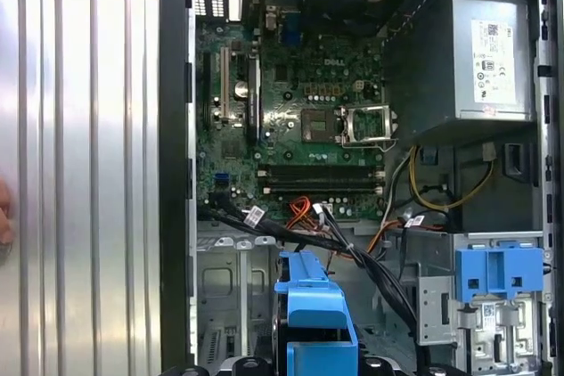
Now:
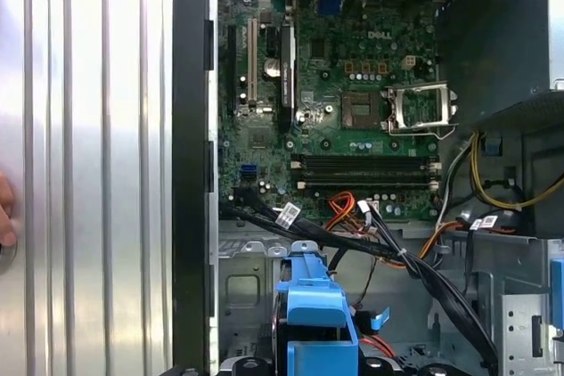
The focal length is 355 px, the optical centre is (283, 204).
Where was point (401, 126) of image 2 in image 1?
[352, 140]
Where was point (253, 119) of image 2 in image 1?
[225, 133]
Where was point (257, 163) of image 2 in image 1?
[229, 171]
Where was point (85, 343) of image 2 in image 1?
[76, 330]
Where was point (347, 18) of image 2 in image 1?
[306, 47]
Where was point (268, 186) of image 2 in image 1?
[239, 191]
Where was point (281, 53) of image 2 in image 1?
[248, 79]
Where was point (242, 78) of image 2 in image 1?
[216, 99]
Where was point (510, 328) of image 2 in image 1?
[425, 302]
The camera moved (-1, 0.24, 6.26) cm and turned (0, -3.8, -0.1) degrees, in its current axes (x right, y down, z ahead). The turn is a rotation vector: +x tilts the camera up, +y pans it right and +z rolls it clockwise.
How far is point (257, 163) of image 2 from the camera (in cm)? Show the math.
Match in image 1: (229, 171)
Lens distortion: small
Corrected for the turn = (229, 171) rotated by (0, 3.8, 0.1) degrees = (253, 171)
Shift in y = 171 - 163 = 8 px, too small to triangulate
Estimated depth ≈ 37.1 cm
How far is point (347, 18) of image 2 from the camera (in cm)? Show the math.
Match in image 1: (306, 47)
Lens distortion: small
Corrected for the turn = (306, 47) rotated by (0, 3.8, 0.1) degrees = (330, 46)
Shift in y = 46 - 18 = 28 px
Pixels from centre = 46 - 204 = -158 px
Depth = (focal length * move down - pixels from centre * move ahead) / shift = (355 * 0.24 - (-158) * 6.26) / 28 = (85.2 - (-989.08)) / 28 = 1074.28 / 28 = 38.4 cm
